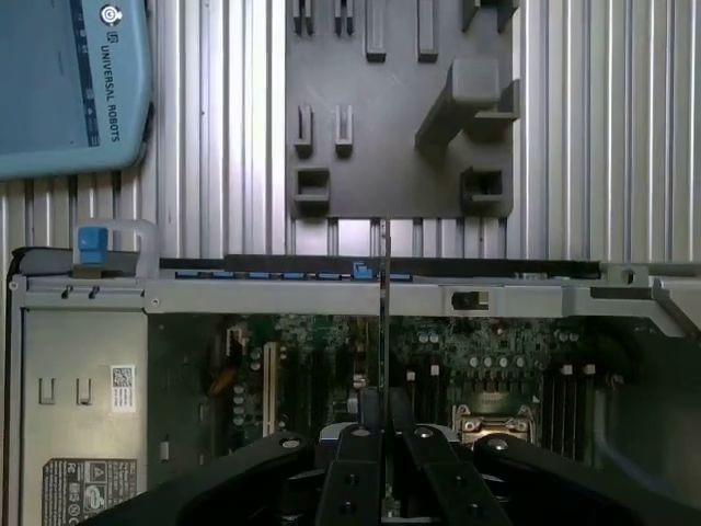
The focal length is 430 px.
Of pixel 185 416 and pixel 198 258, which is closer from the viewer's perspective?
pixel 185 416

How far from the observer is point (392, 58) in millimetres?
389

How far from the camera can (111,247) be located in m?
0.392

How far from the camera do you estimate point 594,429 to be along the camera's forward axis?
38.3cm

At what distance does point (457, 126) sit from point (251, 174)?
0.187m

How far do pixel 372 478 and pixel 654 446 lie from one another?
33.0 centimetres

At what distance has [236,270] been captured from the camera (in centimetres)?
38.2

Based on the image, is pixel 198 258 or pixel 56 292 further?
pixel 198 258

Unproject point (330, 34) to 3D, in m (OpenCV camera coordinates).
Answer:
(-0.018, -0.212, 0.388)

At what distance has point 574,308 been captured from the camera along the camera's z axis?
24.6cm

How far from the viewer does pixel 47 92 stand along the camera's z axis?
363mm

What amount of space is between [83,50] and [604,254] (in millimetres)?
497

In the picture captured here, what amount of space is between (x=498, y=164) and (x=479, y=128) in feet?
0.127

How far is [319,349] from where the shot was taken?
38.0cm

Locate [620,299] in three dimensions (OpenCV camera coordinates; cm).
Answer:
(15.7, 1.8, 24.8)

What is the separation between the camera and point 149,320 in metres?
0.232

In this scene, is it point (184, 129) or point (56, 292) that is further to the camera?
point (184, 129)

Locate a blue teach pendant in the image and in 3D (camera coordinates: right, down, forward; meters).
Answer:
(66, 88), at (-0.241, -0.153, 0.362)

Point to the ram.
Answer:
(385, 297)
